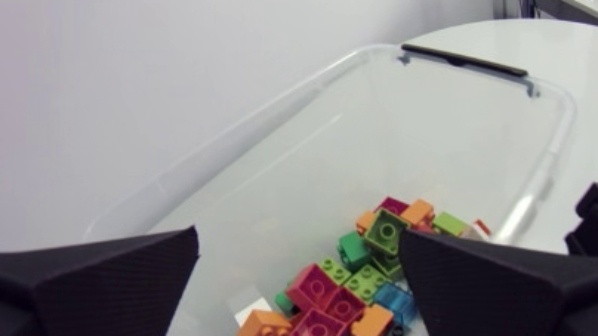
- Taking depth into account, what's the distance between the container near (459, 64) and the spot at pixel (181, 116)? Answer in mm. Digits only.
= 373
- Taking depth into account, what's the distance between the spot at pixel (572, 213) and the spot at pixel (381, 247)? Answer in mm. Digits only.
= 220
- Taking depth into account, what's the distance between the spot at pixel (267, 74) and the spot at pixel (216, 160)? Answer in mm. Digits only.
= 336
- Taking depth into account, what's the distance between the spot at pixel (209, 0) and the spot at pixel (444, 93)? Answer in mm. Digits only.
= 357
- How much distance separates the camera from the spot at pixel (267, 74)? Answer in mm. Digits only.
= 531
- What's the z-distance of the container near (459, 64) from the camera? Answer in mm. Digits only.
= 208
